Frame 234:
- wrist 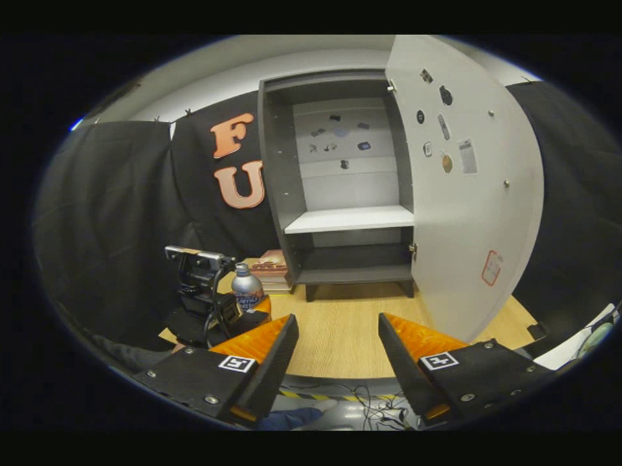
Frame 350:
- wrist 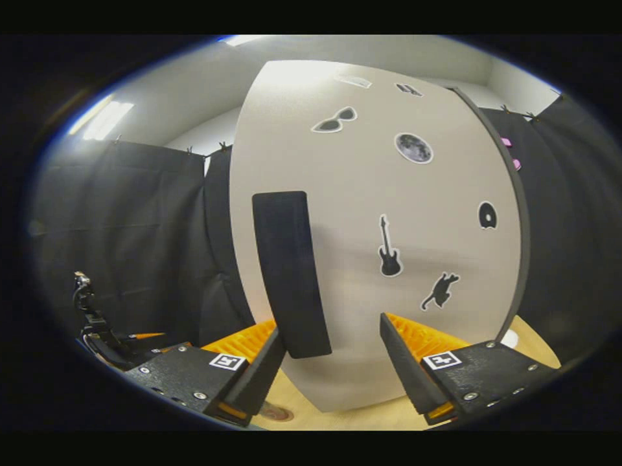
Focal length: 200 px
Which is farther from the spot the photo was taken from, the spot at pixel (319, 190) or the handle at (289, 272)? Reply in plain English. Of the spot at pixel (319, 190) and the handle at (289, 272), the one sitting further away is the spot at pixel (319, 190).
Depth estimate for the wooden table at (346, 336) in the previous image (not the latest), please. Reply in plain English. The wooden table at (346, 336) in the previous image (not the latest) appears at a camera distance of 17.3 in.
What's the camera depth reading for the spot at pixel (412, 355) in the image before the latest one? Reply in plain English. The estimated depth of the spot at pixel (412, 355) in the image before the latest one from the camera is 2.8 in.
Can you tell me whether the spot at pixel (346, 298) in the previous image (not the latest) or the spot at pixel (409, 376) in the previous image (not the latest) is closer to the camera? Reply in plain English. Between the spot at pixel (346, 298) in the previous image (not the latest) and the spot at pixel (409, 376) in the previous image (not the latest), the one that comes first in depth is the spot at pixel (409, 376) in the previous image (not the latest).
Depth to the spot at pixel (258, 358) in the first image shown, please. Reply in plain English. The distance between the camera and the spot at pixel (258, 358) in the first image shown comes out to 3.1 in.
